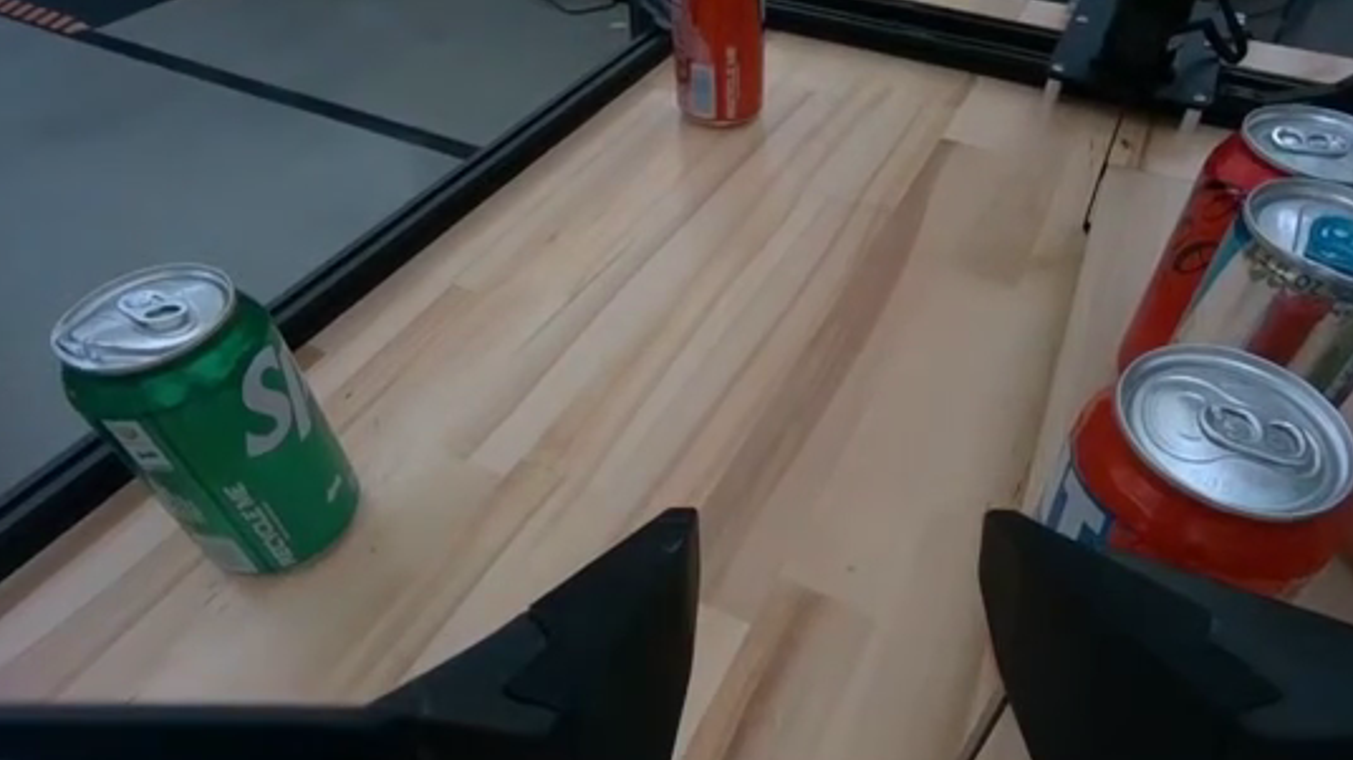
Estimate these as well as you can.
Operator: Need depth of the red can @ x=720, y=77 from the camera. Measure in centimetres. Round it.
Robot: Roughly 58 cm.
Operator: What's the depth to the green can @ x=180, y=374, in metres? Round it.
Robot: Roughly 0.27 m.
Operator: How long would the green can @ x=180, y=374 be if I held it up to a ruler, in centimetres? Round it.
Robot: Roughly 13 cm.
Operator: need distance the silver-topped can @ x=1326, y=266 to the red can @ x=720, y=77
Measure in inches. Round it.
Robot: Roughly 18 in.
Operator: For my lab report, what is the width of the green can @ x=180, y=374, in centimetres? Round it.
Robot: Roughly 7 cm.
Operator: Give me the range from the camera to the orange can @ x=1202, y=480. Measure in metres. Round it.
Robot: Roughly 0.18 m.
